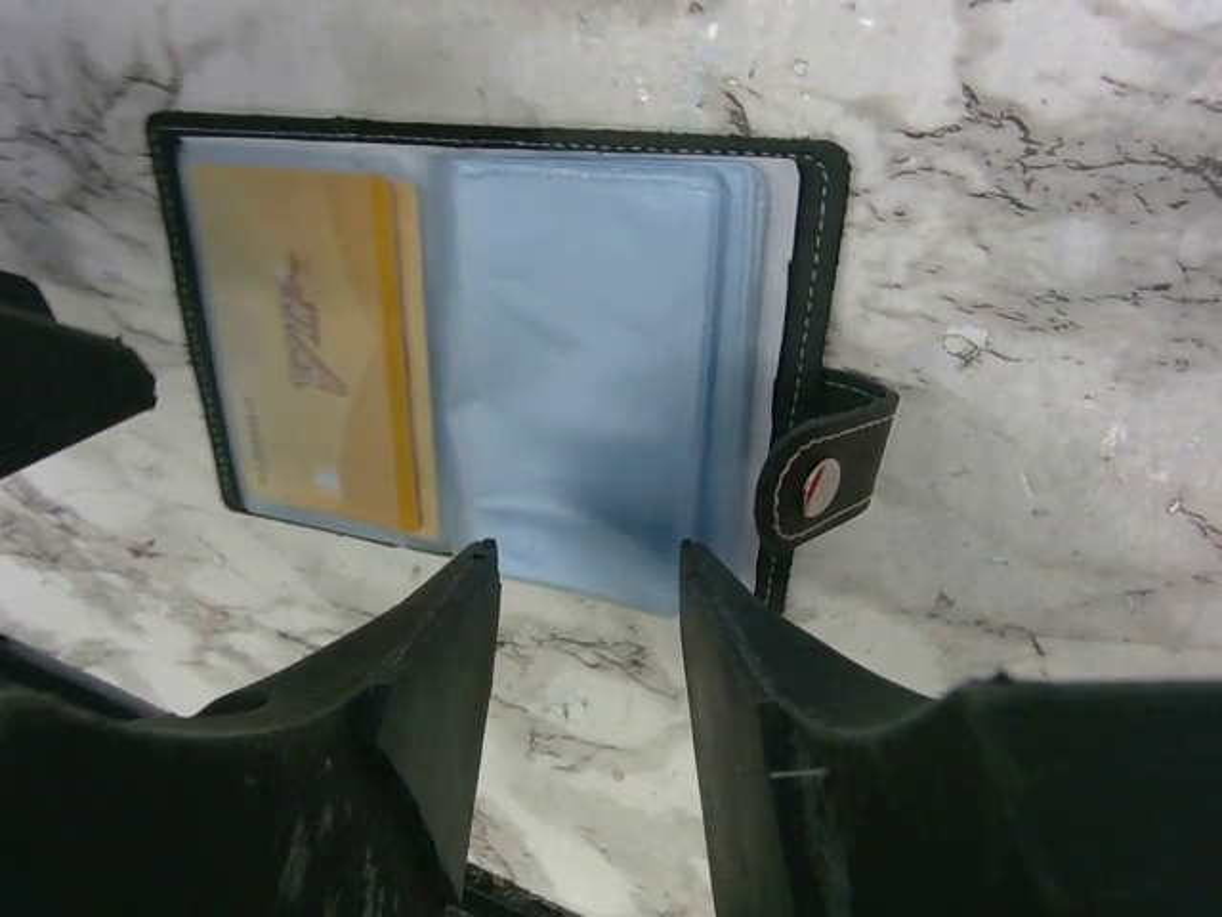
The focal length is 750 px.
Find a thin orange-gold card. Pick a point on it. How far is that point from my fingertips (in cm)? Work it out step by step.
Where the fingertips would meet: at (587, 562), depth ≈ 14.9 cm
Thin orange-gold card: at (308, 253), depth ≈ 16.7 cm
Forward = object depth − fingertip depth = 16.7 − 14.9 = 1.8 cm
Right of the fingertips ≈ -6.3 cm
Down from the fingertips ≈ -6.7 cm
Straight-line distance = √(forward² + right² + down²) = √(1.8² + (-6.3)² + (-6.7)²) = 9.4 cm
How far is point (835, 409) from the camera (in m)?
0.148
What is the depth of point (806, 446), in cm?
11.2
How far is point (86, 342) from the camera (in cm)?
13.2
